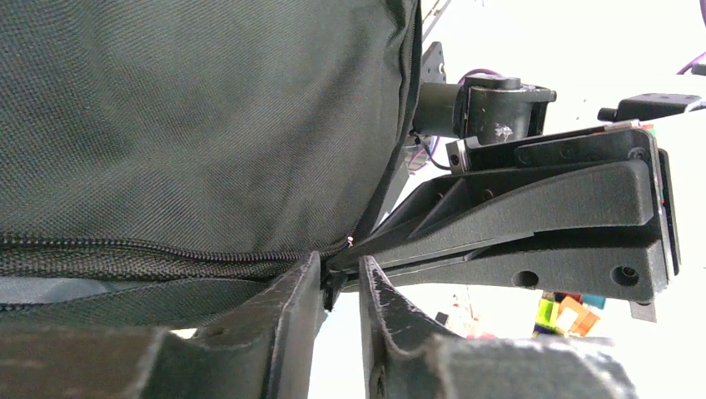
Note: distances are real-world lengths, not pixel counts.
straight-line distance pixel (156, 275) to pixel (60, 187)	4.1 cm
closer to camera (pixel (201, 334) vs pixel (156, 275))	pixel (201, 334)
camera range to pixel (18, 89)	9.7 cm
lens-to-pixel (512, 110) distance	34.9 cm
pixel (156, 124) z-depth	13.7 cm
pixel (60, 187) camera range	11.2 cm
